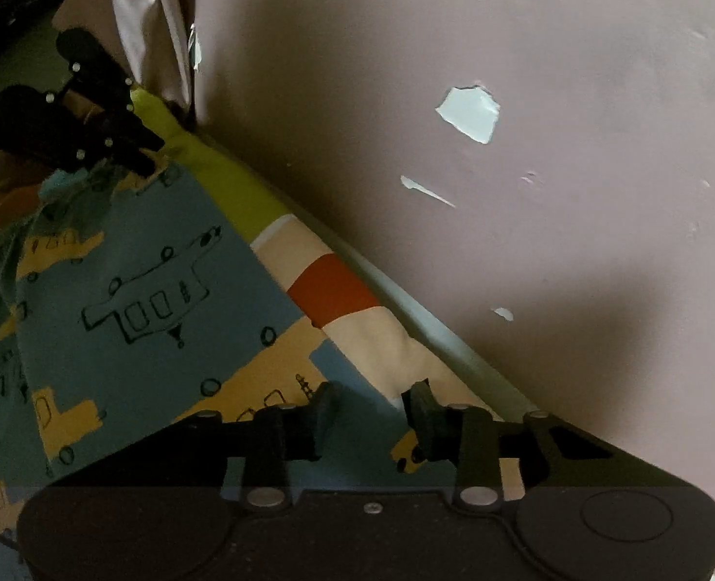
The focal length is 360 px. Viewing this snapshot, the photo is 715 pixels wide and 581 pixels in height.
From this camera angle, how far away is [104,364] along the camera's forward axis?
0.163 m

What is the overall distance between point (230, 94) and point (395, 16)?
21.5 centimetres

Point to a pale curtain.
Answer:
[145, 27]

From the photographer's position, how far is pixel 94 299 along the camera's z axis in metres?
0.180

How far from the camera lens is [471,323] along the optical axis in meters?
0.213

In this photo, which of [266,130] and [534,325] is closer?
[534,325]

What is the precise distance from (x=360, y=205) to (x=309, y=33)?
12.3cm

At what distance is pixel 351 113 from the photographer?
205 millimetres

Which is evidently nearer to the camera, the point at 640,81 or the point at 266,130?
the point at 640,81

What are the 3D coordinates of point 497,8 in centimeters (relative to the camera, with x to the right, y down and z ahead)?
(5.4, -11.3, 10.5)

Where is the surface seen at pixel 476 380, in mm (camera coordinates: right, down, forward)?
(66, 49, 190)

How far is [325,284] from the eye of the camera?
19.8cm

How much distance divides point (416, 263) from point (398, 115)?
92 mm

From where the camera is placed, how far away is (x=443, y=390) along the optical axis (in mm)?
166

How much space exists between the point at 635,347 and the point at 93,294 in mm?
292

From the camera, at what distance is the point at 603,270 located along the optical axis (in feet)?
0.428

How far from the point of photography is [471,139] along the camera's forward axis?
0.154 m

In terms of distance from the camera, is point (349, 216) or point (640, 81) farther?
point (349, 216)
